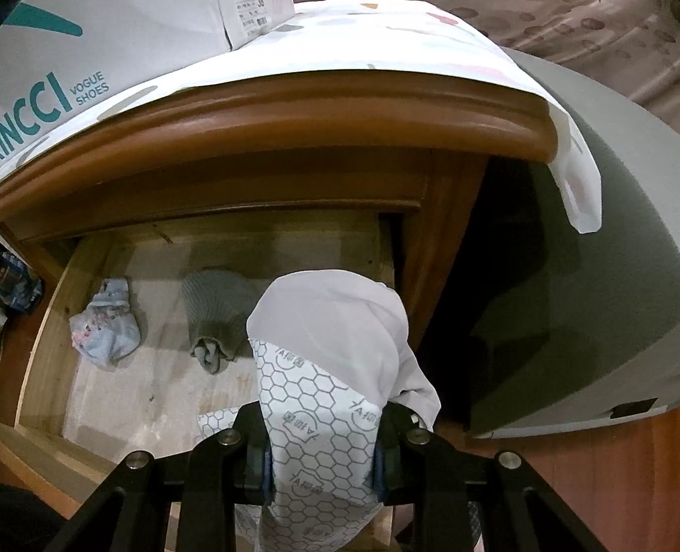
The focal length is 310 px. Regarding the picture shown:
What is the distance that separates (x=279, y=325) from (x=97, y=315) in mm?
289

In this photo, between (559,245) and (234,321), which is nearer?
(559,245)

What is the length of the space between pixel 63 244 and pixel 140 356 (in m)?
0.18

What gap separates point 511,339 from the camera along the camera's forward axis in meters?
0.27

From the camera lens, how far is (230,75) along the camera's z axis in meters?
0.09

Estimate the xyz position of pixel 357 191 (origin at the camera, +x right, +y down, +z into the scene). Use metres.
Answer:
(0.009, -0.045, 0.159)

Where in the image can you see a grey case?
(626, 280)

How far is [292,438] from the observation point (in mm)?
78

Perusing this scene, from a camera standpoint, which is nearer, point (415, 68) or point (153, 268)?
point (415, 68)

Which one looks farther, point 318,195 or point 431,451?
point 318,195

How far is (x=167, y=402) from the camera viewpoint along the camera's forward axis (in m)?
0.24

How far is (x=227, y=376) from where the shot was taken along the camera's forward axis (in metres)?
0.25

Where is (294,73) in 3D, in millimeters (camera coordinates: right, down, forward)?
(-14, -66, 84)

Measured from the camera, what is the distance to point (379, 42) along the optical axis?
10.9cm

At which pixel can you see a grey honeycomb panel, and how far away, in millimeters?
(320,385), 83 millimeters

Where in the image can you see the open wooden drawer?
(45, 340)

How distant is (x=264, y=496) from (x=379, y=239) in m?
0.21

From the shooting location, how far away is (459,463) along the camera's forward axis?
65 millimetres

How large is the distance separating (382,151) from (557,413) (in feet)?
0.86

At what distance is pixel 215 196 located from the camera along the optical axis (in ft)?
0.53
